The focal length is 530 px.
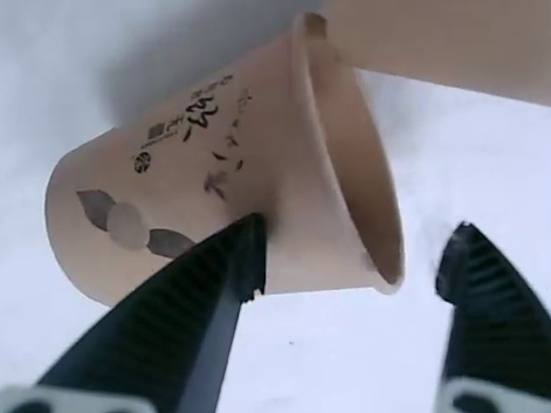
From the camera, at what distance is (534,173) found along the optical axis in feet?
0.687

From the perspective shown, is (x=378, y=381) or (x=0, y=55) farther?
(x=378, y=381)

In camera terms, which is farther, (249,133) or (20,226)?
(20,226)

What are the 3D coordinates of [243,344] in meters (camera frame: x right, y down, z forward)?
(-0.015, 0.066, 0.259)

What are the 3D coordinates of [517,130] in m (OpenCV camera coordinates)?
(0.092, -0.029, 0.200)

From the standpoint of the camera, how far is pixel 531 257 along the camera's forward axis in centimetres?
23.0

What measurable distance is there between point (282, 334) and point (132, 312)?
0.160m

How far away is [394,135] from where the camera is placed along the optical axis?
0.662 feet

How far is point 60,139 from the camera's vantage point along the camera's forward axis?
211 mm

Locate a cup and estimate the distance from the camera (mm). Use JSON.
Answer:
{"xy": [214, 197], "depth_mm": 144}

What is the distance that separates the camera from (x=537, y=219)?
220 millimetres

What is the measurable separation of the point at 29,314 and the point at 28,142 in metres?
0.091

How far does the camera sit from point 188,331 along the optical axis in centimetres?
10.0

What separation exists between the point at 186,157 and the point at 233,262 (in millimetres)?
42

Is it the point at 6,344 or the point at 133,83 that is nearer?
the point at 133,83

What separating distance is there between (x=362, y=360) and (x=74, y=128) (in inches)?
6.68

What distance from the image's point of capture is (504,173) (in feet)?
0.688

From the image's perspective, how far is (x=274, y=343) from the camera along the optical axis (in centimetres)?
25.8
